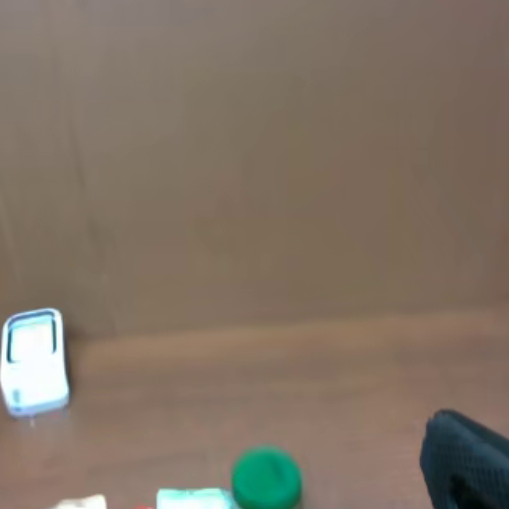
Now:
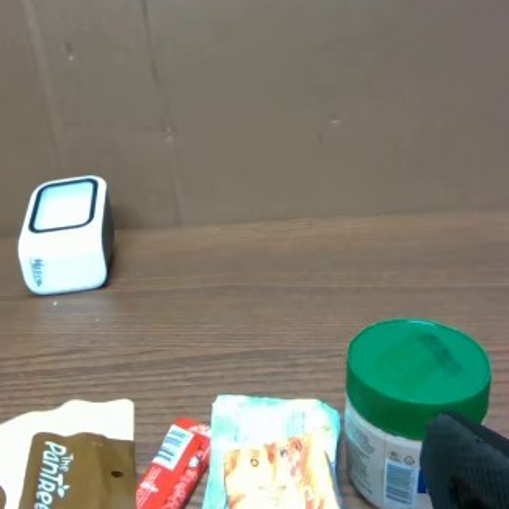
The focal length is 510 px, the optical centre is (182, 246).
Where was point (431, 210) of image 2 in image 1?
[295, 318]
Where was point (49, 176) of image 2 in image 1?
[11, 302]
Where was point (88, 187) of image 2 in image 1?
[48, 320]
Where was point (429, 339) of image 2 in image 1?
[271, 461]
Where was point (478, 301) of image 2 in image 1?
[317, 400]
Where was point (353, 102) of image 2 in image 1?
[236, 251]
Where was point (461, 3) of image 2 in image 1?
[301, 193]
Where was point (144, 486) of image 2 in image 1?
out of view
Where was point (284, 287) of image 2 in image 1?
[196, 394]
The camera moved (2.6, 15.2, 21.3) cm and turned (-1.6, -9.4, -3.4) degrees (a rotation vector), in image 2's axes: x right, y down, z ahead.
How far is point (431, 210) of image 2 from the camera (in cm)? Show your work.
Match in image 1: (295, 318)
Lens distortion: small
With the camera's turn undone = (295, 318) rotated by (1.6, 9.4, 3.4) degrees = (382, 316)
Disparity in y = 316 - 210 = 106 px
Pixels from centre = 316 - 246 = 70 px
Depth = (focal length * move down - pixels from centre * move ahead) / disparity = (510 * 15.2 - 70 * 21.3) / 106 = (7752 - 1491) / 106 = 6261 / 106 = 59.1 cm
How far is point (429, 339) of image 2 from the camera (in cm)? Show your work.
Match in image 1: (271, 461)
Lens distortion: small
With the camera's turn undone = (271, 461) rotated by (1.6, 9.4, 3.4) degrees = (346, 460)
Disparity in y = 460 - 339 = 121 px
Pixels from centre = 460 - 246 = 214 px
Depth = (focal length * move down - pixels from centre * move ahead) / disparity = (510 * 15.2 - 214 * 21.3) / 121 = (7752 - 4558.2) / 121 = 3193.8 / 121 = 26.4 cm
